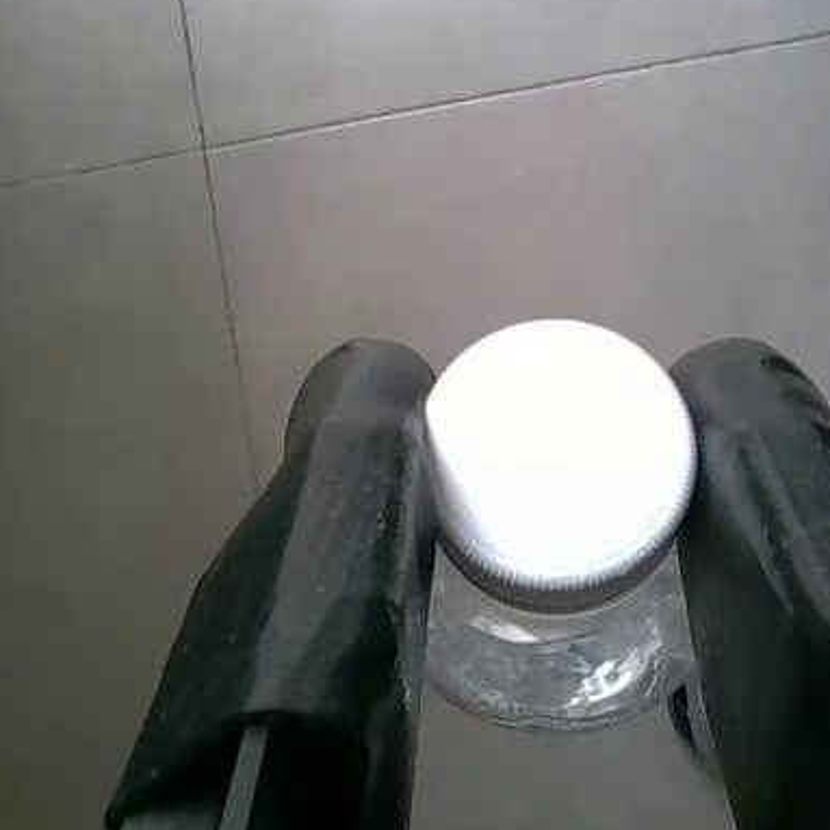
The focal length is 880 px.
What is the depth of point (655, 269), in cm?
63.5
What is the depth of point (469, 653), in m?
0.101
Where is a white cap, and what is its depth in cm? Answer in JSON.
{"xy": [560, 430], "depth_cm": 8.5}
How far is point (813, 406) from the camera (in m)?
0.082
